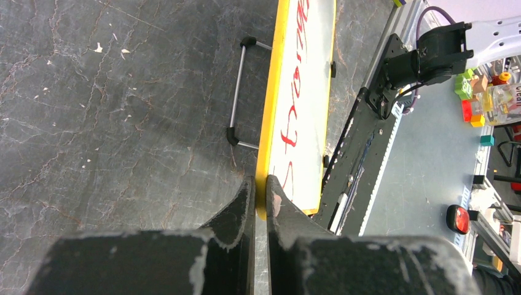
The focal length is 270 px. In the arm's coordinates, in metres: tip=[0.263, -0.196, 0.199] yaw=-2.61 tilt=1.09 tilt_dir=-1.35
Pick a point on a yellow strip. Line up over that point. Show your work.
Yellow strip: pixel (282, 15)
Going straight down, the gripper lands at: (179, 181)
Error right in the image ≈ 0.009 m
Error up in the image ≈ 0.098 m
Image right, in the arm's axes = (cos(yaw), sin(yaw)) = (cos(-2.61), sin(-2.61)) = (-0.862, -0.507)
Image up, in the arm's axes = (-sin(yaw), cos(yaw)) = (0.507, -0.862)
Move = error right · image right + error up · image up = 0.009 · (-0.862, -0.507) + 0.098 · (0.507, -0.862) = (0.042, -0.089) m
Goal = tip + move = (0.263, -0.196) + (0.042, -0.089) = (0.305, -0.285) m
Distance to move = √(0.042² + (-0.089)²) = 0.098 m
Lined up already (within 0.02 m)? 0.098 ≥ 0.02, so no
